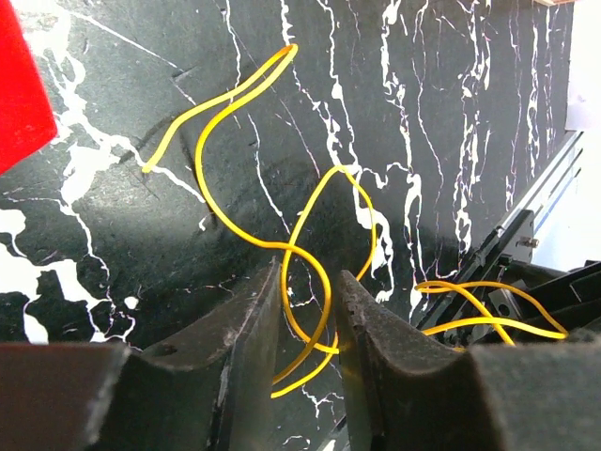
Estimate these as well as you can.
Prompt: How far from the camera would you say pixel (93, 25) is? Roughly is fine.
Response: Looks like 11 centimeters.

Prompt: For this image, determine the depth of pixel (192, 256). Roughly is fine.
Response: That's 15 centimeters.

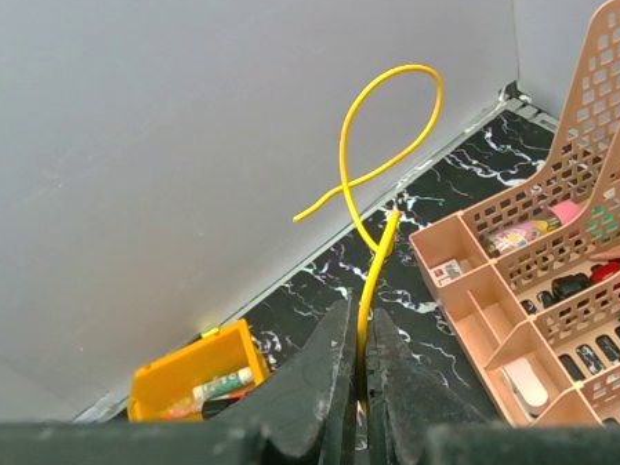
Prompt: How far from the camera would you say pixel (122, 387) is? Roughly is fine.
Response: Looks like 80 centimeters.

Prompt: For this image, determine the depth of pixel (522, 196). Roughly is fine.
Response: That's 70 centimeters.

